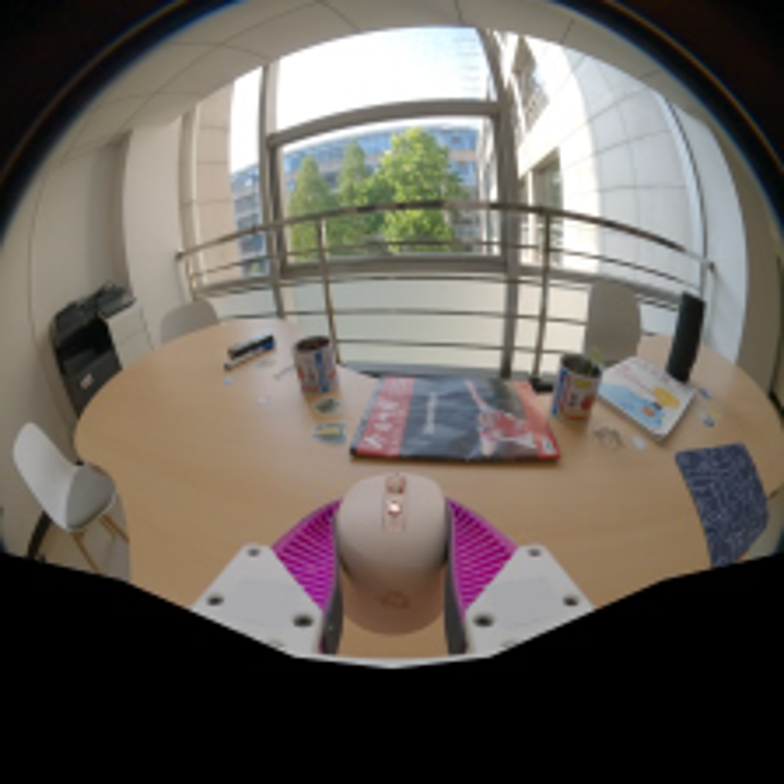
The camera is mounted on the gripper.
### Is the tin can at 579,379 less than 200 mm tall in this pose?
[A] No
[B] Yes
B

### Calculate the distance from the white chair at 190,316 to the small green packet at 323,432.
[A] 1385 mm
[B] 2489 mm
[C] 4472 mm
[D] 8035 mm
A

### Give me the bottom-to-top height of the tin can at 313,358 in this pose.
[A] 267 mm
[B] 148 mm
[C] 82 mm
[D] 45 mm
C

